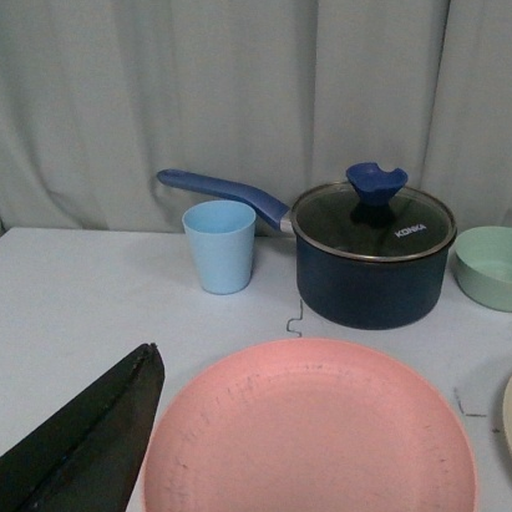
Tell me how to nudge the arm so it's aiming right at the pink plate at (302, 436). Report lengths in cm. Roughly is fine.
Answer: Left: 1 cm / down: 26 cm
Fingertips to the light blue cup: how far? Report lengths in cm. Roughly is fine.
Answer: 43 cm
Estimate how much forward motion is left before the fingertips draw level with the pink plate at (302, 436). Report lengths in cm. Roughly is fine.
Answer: 18 cm
